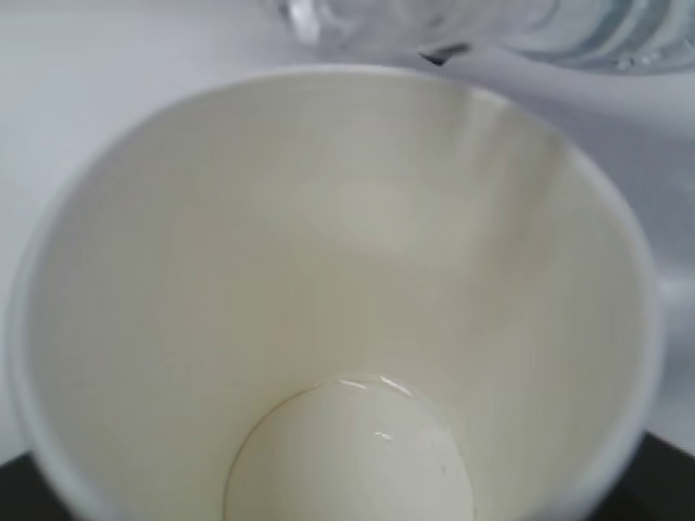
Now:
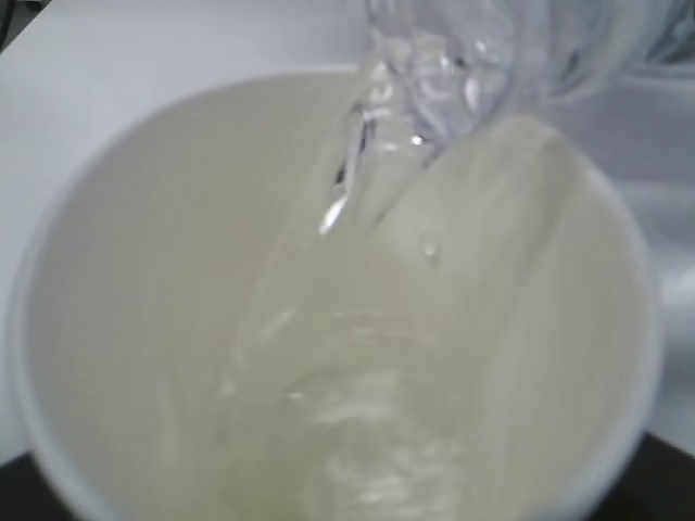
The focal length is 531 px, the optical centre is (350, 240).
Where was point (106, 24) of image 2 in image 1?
[43, 27]
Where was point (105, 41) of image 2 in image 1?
[41, 45]
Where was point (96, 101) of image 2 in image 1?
[28, 107]
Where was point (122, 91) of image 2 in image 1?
[56, 97]
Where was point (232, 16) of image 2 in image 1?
[176, 22]
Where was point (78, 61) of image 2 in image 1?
[11, 65]
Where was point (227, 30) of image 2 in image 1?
[170, 36]
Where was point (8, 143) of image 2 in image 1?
out of view
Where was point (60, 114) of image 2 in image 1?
out of view
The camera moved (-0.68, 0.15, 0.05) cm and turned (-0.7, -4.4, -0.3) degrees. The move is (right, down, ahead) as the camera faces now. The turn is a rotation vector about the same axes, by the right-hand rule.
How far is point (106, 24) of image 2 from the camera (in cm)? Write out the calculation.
Match in image 1: (43, 27)
Lens distortion: small
With the camera's turn undone = (43, 27) rotated by (0.7, 4.4, 0.3) degrees = (95, 27)
Parallax in x = 95 - 106 = -11 px
Pixels from centre = 95 - 350 = -255 px
Depth = (focal length * move right - pixels from centre * move ahead) / parallax = (531 * (-0.68) - (-255) * 0.05) / (-11) = (-361.08 - (-12.75)) / (-11) = -348.33 / (-11) = 31.7 cm
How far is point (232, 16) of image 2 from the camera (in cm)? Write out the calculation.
Match in image 1: (176, 22)
Lens distortion: small
With the camera's turn undone = (176, 22) rotated by (0.7, 4.4, 0.3) degrees = (221, 18)
Parallax in x = 221 - 232 = -11 px
Pixels from centre = 221 - 350 = -129 px
Depth = (focal length * move right - pixels from centre * move ahead) / parallax = (531 * (-0.68) - (-129) * 0.05) / (-11) = (-361.08 - (-6.45)) / (-11) = -354.63 / (-11) = 32.2 cm
